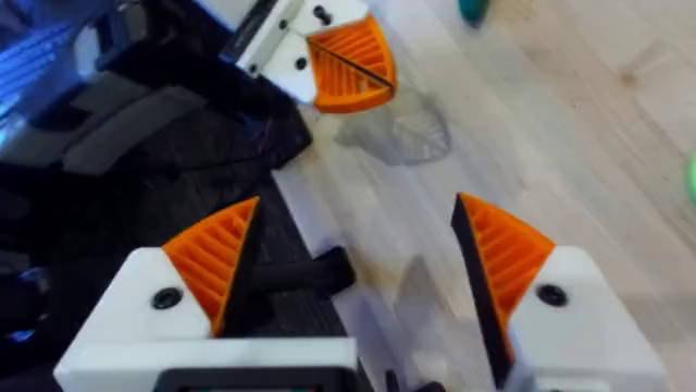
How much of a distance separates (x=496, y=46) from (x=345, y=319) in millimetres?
341

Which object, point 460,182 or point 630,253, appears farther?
point 460,182

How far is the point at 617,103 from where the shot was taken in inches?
14.57

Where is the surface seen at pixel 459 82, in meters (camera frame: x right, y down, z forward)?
(0.118, -0.119, 0.438)

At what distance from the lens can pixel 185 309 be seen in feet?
0.444

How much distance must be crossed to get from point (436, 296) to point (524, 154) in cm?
16.9

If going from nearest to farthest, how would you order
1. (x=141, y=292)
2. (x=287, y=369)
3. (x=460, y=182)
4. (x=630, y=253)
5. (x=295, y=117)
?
1. (x=287, y=369)
2. (x=141, y=292)
3. (x=630, y=253)
4. (x=460, y=182)
5. (x=295, y=117)

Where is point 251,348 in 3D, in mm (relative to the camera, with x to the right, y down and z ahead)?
(-30, 47, 118)

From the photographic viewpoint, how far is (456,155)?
424 millimetres

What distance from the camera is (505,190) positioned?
0.397m

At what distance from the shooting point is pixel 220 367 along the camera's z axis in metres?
0.113

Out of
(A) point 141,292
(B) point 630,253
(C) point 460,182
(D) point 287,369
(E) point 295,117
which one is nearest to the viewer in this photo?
(D) point 287,369

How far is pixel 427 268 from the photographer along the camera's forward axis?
0.415 metres

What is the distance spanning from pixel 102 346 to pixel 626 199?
398 millimetres

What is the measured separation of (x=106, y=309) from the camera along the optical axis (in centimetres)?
13.7

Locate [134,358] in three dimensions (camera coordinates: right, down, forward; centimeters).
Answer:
(-6.4, 5.0, 11.7)

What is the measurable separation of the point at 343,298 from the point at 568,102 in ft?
1.015

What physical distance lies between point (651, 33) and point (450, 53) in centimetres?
18.6

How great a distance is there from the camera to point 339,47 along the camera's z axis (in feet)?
0.971

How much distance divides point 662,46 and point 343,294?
39.6 cm

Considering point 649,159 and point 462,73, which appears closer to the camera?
point 649,159

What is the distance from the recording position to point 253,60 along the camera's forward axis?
0.983ft
